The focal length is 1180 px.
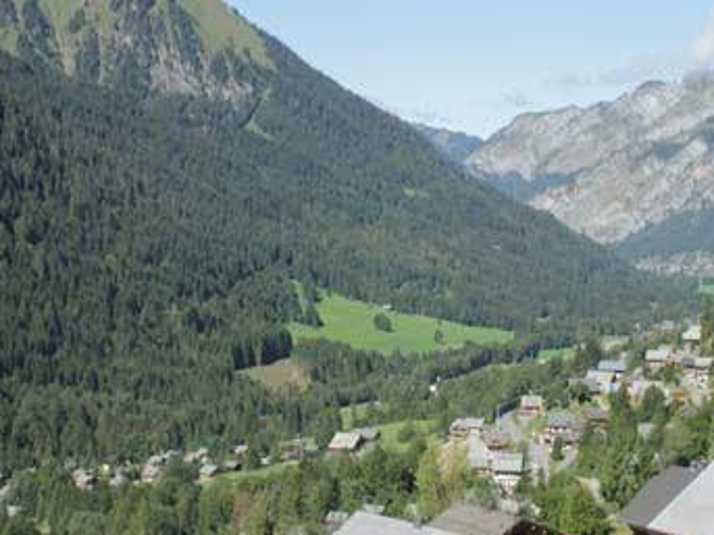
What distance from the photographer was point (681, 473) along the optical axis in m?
66.2

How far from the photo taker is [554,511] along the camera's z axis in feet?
239

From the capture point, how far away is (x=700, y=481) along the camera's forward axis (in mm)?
45983

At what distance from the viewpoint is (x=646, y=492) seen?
64.5 meters

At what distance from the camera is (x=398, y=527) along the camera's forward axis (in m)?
43.9

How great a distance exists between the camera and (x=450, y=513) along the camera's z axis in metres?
66.8
